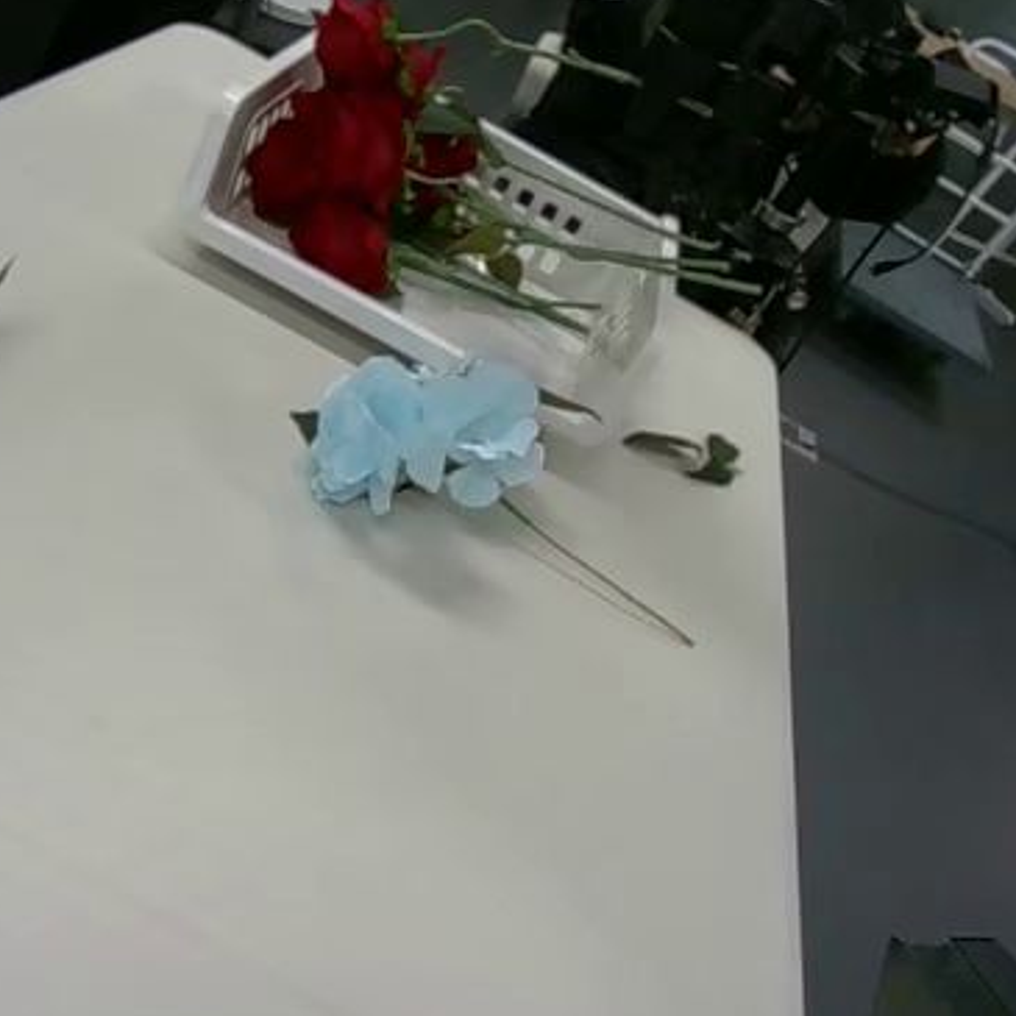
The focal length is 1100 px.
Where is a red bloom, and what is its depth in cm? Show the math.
Location: (288, 168)
Edge pixels: (281, 223), (290, 115)
Span in the image = √((290 − 281)² + (223 − 115)²) = 108 px
Real span ≈ 8.4 cm
Depth = focal length × real span / span in the image = 1100 × 8.4 / 108 = 85.6 cm
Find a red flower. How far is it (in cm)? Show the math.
Location: (332, 237)
Edge pixels: (301, 218), (384, 263)
Span in the image = √((384 − 301)² + (263 − 218)²) = 94 px
Real span ≈ 7.3 cm
Depth = focal length × real span / span in the image = 1100 × 7.3 / 94 = 85.4 cm
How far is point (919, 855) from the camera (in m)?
1.845
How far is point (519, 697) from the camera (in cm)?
62.5
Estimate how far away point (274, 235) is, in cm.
86.8
